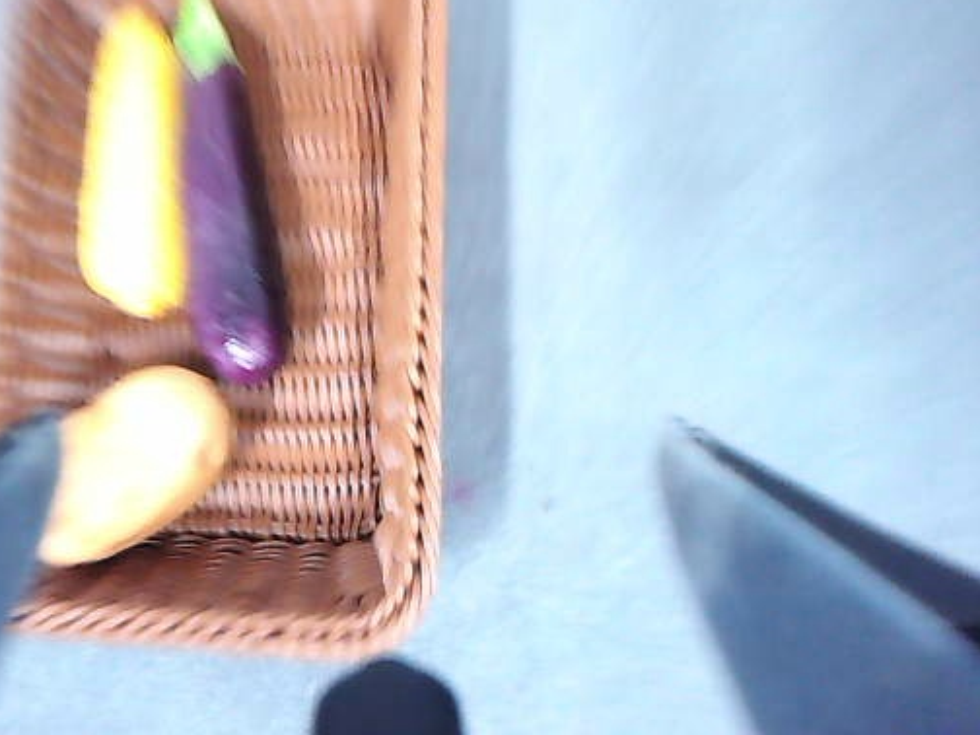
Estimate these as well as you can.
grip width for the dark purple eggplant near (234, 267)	1.3 inches
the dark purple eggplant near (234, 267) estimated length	6.6 inches
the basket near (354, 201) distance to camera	15.5 inches
